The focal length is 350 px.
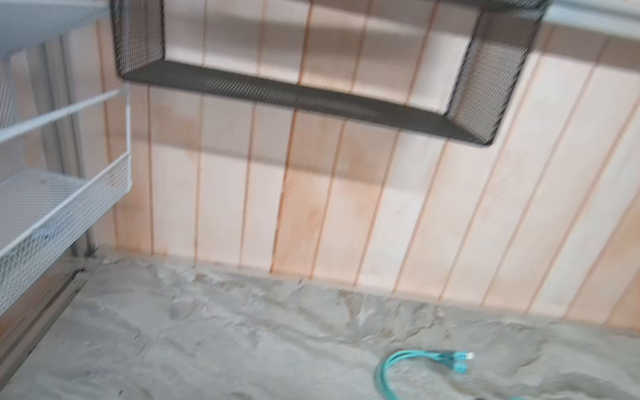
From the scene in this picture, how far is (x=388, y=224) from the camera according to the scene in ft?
1.762

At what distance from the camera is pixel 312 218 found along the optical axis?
20.78 inches

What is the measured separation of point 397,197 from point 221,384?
12.82 inches

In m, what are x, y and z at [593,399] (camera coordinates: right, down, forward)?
(0.332, 0.228, 0.447)

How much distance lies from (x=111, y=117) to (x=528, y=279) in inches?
25.96

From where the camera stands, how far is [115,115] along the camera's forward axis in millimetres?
456

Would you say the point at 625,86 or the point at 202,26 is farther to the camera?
the point at 625,86

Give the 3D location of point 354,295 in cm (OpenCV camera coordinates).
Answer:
(4.8, 13.4, 52.2)

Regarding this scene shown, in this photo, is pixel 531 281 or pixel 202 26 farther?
pixel 531 281

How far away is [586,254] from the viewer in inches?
22.38

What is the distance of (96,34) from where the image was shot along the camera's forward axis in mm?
420

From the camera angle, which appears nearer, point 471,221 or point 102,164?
point 102,164

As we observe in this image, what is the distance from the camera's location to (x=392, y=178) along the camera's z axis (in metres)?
0.510

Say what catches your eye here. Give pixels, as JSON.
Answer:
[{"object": "black mesh basket", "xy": [288, 89]}]

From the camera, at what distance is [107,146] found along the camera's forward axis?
1.539ft

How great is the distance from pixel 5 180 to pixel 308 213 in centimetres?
36.2

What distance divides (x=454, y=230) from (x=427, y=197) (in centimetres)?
7.0

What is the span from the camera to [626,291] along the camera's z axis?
23.58 inches
